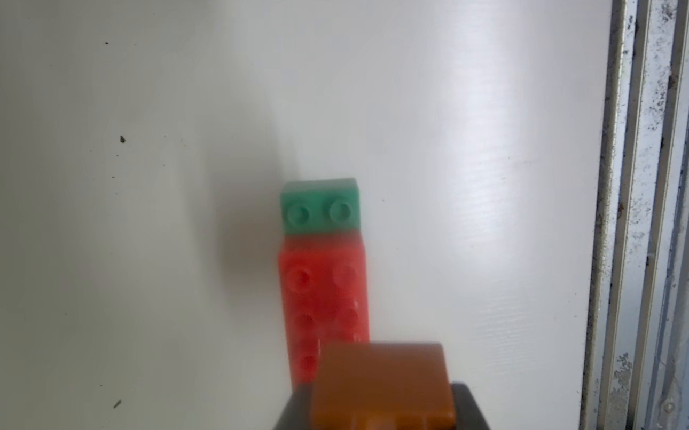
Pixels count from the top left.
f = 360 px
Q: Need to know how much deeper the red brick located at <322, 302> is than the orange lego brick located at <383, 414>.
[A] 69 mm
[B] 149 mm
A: [A]
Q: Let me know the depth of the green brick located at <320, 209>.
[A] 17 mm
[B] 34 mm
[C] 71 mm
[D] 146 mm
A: [D]
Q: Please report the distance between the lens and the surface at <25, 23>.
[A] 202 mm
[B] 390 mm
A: [A]
